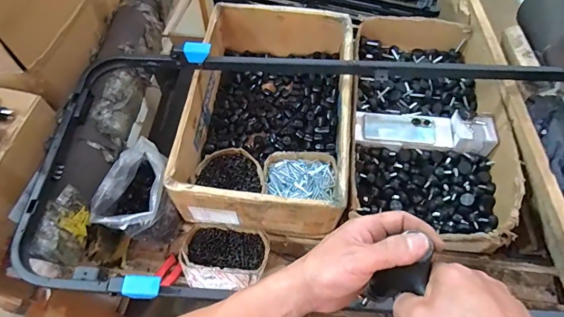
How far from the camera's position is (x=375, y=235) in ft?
1.29

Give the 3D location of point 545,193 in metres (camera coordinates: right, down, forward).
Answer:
(0.498, 0.067, 0.728)

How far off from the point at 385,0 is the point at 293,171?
1092 mm

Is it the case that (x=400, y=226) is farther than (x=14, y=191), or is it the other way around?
(x=14, y=191)

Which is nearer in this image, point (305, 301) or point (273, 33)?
point (305, 301)

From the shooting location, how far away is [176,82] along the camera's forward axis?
3.558 feet

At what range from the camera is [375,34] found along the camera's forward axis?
1.02m

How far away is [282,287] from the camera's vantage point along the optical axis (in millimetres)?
377

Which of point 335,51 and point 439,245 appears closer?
point 439,245

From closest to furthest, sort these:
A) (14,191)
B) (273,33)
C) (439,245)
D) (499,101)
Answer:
(439,245) → (14,191) → (499,101) → (273,33)

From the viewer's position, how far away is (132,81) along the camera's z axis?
0.83 m

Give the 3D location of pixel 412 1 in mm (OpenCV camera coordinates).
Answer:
(533, -641, 1575)

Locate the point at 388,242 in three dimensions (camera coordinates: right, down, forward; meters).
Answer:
(0.100, 0.080, 0.358)

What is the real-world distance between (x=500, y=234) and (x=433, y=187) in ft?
0.62

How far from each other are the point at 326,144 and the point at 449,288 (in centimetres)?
60.5

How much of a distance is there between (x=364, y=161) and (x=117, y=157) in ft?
1.79

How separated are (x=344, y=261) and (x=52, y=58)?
72.9cm

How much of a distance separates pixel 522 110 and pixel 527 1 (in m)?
0.42

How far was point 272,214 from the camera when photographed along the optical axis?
2.440 ft

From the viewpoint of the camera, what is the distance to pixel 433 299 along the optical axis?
33.0 centimetres

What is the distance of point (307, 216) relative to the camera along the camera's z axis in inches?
28.44

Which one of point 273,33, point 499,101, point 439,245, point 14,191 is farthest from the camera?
point 273,33

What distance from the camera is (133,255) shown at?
855 mm
